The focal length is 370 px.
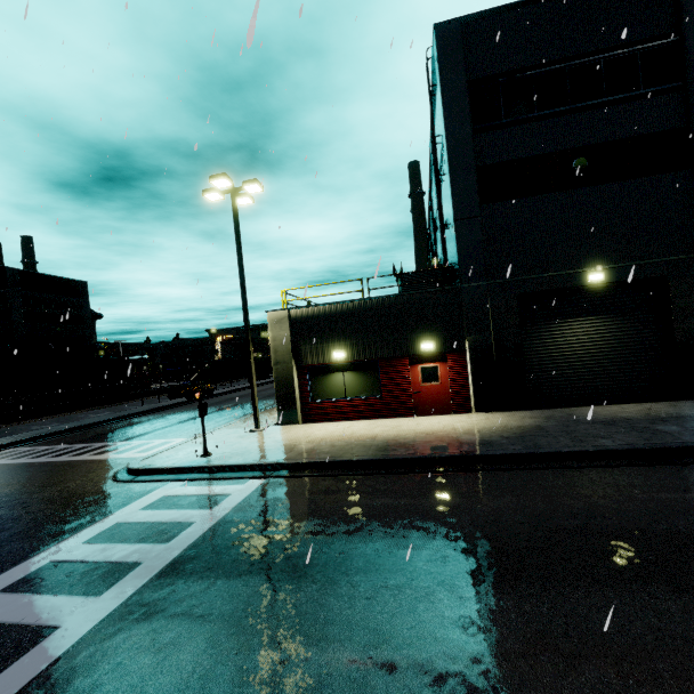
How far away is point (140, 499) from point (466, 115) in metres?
16.5

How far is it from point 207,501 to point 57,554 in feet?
8.86

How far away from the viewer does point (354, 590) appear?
4.70m

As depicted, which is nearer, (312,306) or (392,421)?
(392,421)

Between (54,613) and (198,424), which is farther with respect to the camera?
(198,424)

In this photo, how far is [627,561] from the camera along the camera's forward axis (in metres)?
4.70

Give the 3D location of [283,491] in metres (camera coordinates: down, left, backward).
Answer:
(3.40, 1.48, -8.53)

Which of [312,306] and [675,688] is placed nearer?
[675,688]

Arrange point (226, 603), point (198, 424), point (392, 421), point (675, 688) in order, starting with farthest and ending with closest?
point (198, 424) → point (392, 421) → point (226, 603) → point (675, 688)

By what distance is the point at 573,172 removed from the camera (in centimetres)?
1334

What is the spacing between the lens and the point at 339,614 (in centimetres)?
429

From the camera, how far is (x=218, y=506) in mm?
8038

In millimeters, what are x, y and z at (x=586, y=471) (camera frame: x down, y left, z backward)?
(2711, -5165, -7792)

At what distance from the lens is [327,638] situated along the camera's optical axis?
12.9ft

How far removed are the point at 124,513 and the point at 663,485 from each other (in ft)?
36.4

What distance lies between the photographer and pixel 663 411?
1122 centimetres

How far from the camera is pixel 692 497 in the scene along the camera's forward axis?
6207 millimetres

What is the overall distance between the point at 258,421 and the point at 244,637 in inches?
439

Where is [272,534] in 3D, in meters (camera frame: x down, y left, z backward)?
(3.35, 1.33, -6.46)

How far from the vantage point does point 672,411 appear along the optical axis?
1111cm

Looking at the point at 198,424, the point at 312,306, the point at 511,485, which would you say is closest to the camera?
the point at 511,485

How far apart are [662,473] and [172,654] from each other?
9.01 metres

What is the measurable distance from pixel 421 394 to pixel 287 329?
619cm
